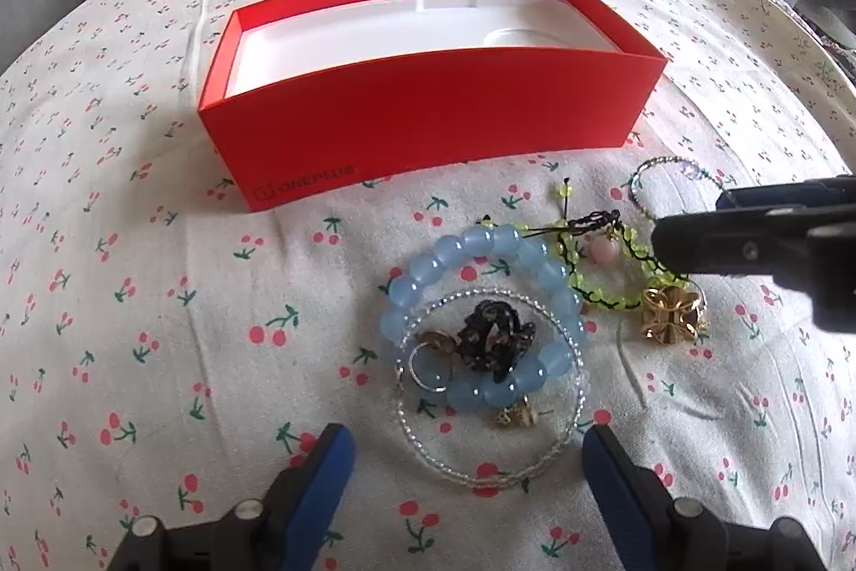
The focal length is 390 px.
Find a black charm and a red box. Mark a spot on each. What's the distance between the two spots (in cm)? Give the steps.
Black charm: pixel (483, 352), depth ≈ 12.0 cm
Red box: pixel (385, 75), depth ≈ 10.2 cm
Offset across the image ≈ 9.2 cm
Depth offset = 12.0 − 10.2 = 1.8 cm
Distance = √(offset across the image² + depth offset²) = √(9.2² + 1.8²) = 9.4 cm
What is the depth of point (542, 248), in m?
0.14
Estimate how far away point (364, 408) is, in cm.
11.8
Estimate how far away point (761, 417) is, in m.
0.12
